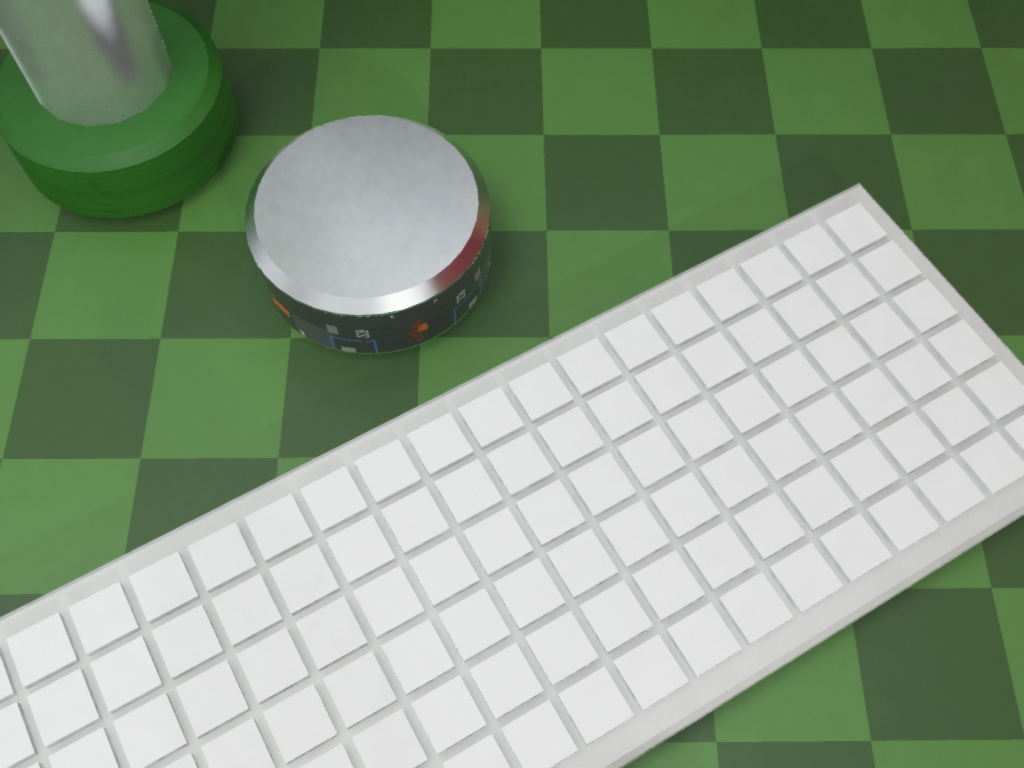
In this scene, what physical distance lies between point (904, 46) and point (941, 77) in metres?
0.021

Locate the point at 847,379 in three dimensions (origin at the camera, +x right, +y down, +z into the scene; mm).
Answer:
(114, -2, 353)

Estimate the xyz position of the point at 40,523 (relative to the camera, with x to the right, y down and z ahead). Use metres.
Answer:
(-0.155, 0.046, 0.342)

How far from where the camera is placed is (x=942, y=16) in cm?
44.9

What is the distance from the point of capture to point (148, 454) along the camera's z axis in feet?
1.159

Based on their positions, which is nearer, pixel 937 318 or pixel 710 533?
pixel 710 533

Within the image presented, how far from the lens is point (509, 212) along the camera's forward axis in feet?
1.313

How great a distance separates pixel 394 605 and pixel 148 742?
0.078 metres

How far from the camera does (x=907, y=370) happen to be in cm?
35.1

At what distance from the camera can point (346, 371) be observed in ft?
1.208

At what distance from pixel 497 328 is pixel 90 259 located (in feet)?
0.508

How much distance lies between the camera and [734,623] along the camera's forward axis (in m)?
0.313

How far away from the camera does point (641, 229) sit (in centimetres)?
39.7

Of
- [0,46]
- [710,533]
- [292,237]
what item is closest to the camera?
[710,533]

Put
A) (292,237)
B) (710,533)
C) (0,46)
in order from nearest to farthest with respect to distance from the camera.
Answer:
(710,533) → (292,237) → (0,46)

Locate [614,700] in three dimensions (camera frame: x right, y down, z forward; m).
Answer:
(0.030, 0.091, 0.301)

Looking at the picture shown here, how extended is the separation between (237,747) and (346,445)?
9.7 centimetres

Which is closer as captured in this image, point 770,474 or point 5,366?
point 770,474

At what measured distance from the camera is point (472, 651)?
0.307 meters

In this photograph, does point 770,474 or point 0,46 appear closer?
point 770,474

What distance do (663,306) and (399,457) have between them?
0.106 metres

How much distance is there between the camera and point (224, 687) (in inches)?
11.89

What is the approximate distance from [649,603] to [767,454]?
0.064 metres
